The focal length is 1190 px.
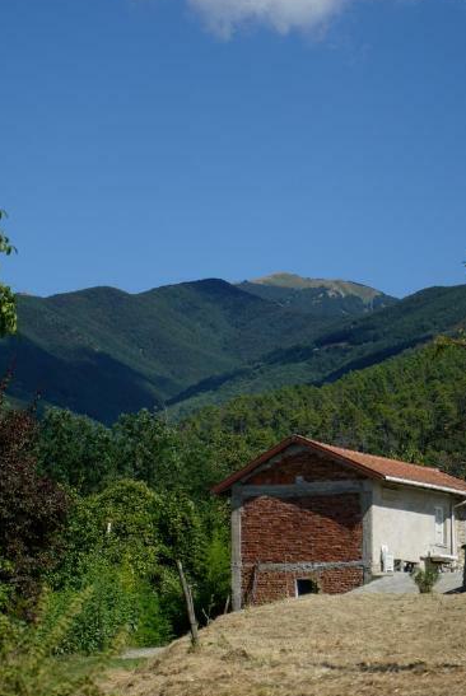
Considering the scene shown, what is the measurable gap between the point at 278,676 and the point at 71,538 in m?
26.0

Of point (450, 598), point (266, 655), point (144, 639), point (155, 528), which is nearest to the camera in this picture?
point (266, 655)

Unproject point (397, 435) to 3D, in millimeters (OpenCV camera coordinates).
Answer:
(10791, 5773, 78272)

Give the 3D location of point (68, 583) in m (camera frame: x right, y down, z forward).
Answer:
(-4.26, 6.09, 30.34)

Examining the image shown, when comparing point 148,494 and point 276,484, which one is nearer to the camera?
point 276,484

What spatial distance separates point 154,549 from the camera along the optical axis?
46797 mm

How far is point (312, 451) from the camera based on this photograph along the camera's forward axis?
3654cm

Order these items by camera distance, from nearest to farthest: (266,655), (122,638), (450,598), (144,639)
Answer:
(122,638), (266,655), (450,598), (144,639)

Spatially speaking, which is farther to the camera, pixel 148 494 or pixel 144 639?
pixel 148 494

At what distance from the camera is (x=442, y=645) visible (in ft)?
56.6

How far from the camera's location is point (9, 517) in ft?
81.7

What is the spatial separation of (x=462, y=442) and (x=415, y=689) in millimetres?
63297

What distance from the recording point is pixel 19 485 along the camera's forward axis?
997 inches

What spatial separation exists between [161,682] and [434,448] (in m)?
62.6

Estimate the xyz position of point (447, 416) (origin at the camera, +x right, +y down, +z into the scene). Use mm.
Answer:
(13917, 4485, 77784)

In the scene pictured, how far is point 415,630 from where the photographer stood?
64.7ft

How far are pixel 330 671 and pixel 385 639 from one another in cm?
417

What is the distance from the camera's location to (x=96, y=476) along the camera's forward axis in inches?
2742

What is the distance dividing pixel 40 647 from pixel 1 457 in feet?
62.0

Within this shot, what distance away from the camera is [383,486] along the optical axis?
118 ft

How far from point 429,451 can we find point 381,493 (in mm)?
39008

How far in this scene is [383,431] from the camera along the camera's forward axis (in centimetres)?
7924

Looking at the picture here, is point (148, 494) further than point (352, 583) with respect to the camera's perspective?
Yes
